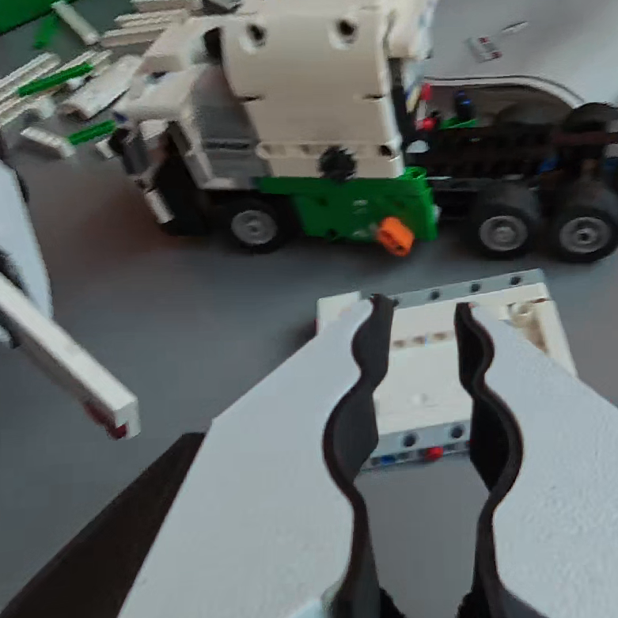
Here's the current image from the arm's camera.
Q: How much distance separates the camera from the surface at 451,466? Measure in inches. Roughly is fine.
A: Approximately 8in.
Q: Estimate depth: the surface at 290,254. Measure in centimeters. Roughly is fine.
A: Approximately 30cm.
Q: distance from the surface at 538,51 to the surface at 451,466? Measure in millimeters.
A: Roughly 232mm.
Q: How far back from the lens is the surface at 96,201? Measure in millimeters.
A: It's roughly 373mm from the lens.
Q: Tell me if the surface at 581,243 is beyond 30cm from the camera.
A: No
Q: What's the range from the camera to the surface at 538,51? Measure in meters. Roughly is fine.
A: 0.33m, roughly.
